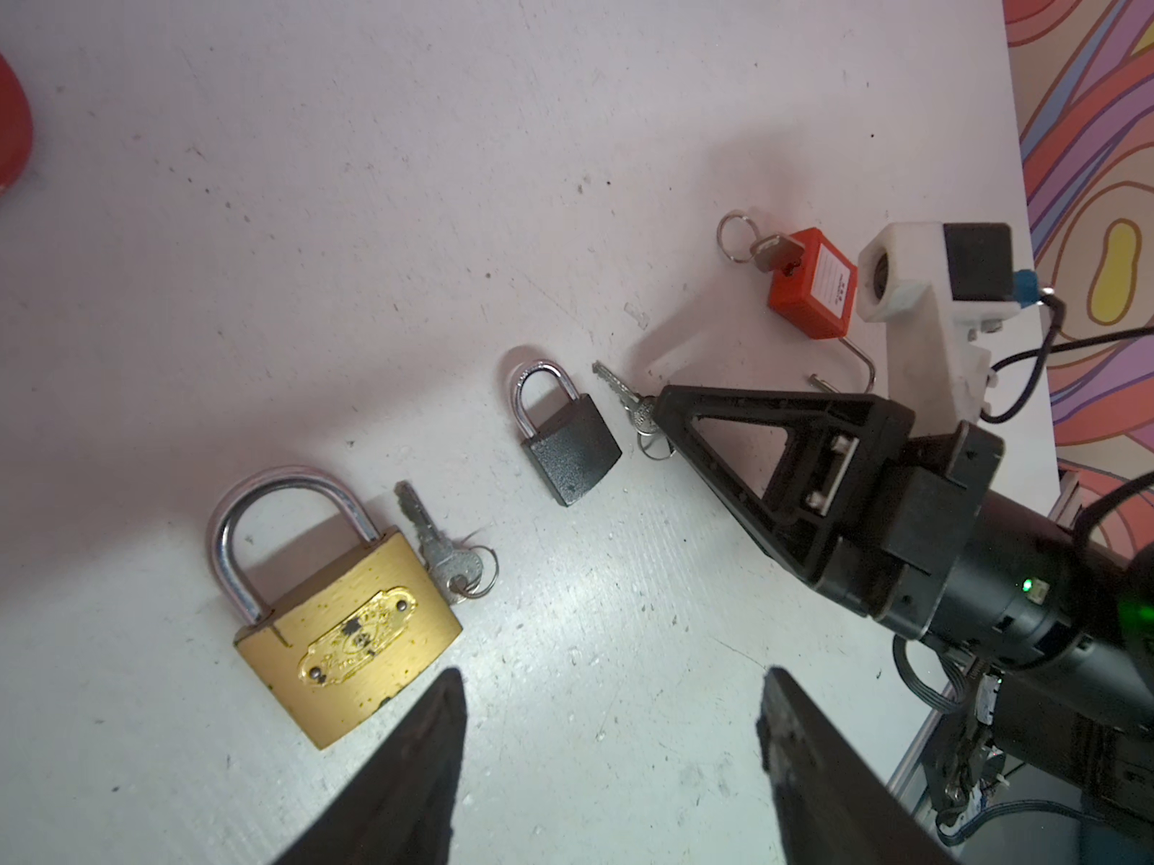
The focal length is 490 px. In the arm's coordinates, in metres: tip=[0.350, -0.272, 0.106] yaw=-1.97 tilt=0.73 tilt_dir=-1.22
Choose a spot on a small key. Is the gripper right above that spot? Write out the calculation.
Small key: pixel (452, 563)
Spot straight below the gripper: (463, 582)
Error right in the image ≈ -0.003 m
Error up in the image ≈ 0.007 m
Image right, in the arm's axes = (cos(yaw), sin(yaw)) = (cos(-1.97), sin(-1.97)) = (-0.389, -0.921)
Image up, in the arm's axes = (-sin(yaw), cos(yaw)) = (0.921, -0.389)
Move = error right × image right + error up × image up = -0.003 × (-0.389, -0.921) + 0.007 × (0.921, -0.389) = (0.008, 0.000) m
Goal = tip + move = (0.350, -0.272) + (0.008, 0.000) = (0.358, -0.272) m
Distance to move = √(0.008² + 0.000²) = 0.008 m
Lined up (within 0.02 m)? 0.008 < 0.02, so yes
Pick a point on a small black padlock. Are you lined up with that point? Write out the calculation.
Small black padlock: pixel (573, 448)
Spot straight below the gripper: (463, 582)
Error right in the image ≈ 0.038 m
Error up in the image ≈ 0.043 m
Image right, in the arm's axes = (cos(yaw), sin(yaw)) = (cos(-1.97), sin(-1.97)) = (-0.389, -0.921)
Image up, in the arm's axes = (-sin(yaw), cos(yaw)) = (0.921, -0.389)
Move = error right × image right + error up × image up = 0.038 × (-0.389, -0.921) + 0.043 × (0.921, -0.389) = (0.025, -0.052) m
Goal = tip + move = (0.350, -0.272) + (0.025, -0.052) = (0.375, -0.324) m
Distance to move = √(0.025² + (-0.052)²) = 0.058 m
Lined up (within 0.02 m)? 0.058 ≥ 0.02, so no
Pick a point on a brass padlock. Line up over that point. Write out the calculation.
Brass padlock: pixel (351, 635)
Spot straight below the gripper: (463, 582)
Error right in the image ≈ -0.036 m
Error up in the image ≈ -0.004 m
Image right, in the arm's axes = (cos(yaw), sin(yaw)) = (cos(-1.97), sin(-1.97)) = (-0.389, -0.921)
Image up, in the arm's axes = (-sin(yaw), cos(yaw)) = (0.921, -0.389)
Move = error right × image right + error up × image up = -0.036 × (-0.389, -0.921) + (-0.004) × (0.921, -0.389) = (0.010, 0.035) m
Goal = tip + move = (0.350, -0.272) + (0.010, 0.035) = (0.360, -0.237) m
Distance to move = √(0.010² + 0.035²) = 0.036 m
Lined up before the move (within 0.02 m)? 0.036 ≥ 0.02, so no
